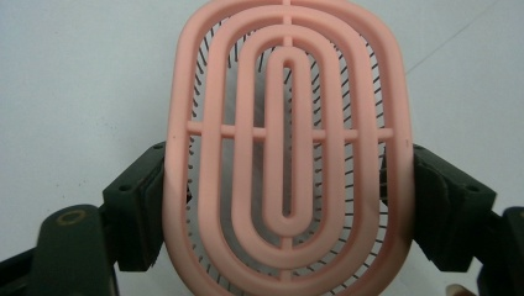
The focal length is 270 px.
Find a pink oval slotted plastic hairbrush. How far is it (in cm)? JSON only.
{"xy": [303, 196], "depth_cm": 7.1}
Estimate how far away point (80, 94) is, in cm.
12.9
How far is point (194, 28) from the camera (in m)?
0.084
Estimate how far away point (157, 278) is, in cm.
11.3
